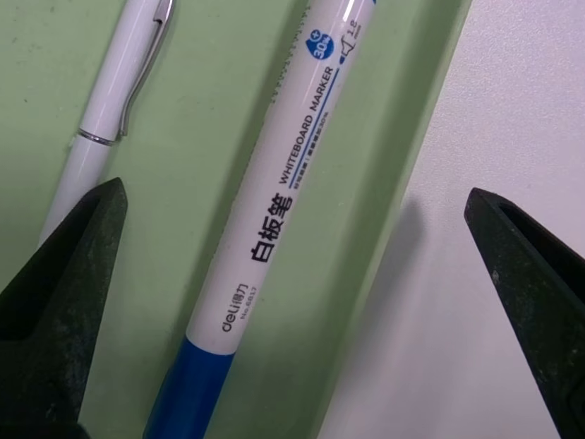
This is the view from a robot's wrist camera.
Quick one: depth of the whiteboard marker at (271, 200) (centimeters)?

About 11.5 cm

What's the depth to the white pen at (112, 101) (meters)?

About 0.112 m

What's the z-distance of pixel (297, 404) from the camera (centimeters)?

About 14.3 cm

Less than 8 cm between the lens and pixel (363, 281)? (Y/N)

N

